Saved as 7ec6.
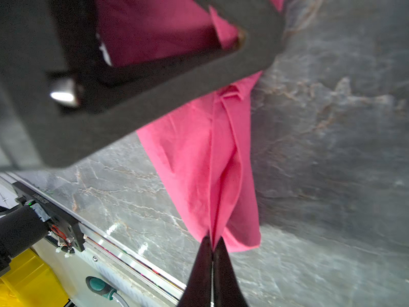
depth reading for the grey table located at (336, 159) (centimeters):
7.1
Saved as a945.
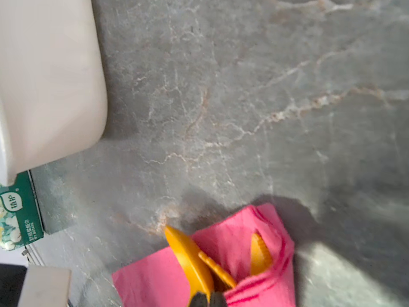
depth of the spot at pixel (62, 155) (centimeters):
18.7
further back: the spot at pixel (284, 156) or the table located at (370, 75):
spot at pixel (284, 156)
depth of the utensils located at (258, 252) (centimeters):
11.8
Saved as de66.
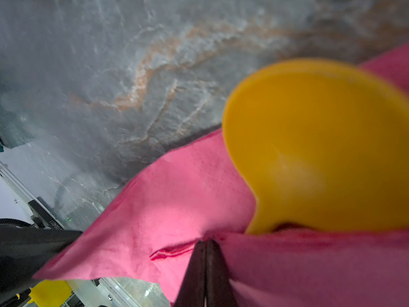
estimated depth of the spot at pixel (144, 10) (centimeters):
6.1
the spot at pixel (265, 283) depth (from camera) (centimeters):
6.6
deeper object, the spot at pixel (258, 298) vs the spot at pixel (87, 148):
spot at pixel (87, 148)
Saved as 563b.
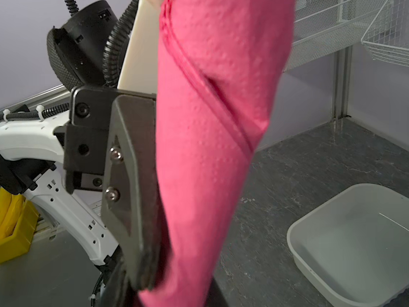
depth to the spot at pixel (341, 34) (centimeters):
60.3
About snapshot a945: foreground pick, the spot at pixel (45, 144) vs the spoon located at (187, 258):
spoon located at (187, 258)
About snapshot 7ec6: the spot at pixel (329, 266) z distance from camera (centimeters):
9.4
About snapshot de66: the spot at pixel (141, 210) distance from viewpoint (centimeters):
10.8
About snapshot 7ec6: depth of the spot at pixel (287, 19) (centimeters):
6.1
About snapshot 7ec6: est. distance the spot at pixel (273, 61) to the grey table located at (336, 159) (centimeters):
4.7
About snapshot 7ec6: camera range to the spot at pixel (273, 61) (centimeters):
6.1
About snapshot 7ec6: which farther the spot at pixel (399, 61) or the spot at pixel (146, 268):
spot at pixel (146, 268)
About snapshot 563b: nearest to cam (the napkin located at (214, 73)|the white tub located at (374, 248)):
napkin
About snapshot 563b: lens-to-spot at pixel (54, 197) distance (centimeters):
39.5
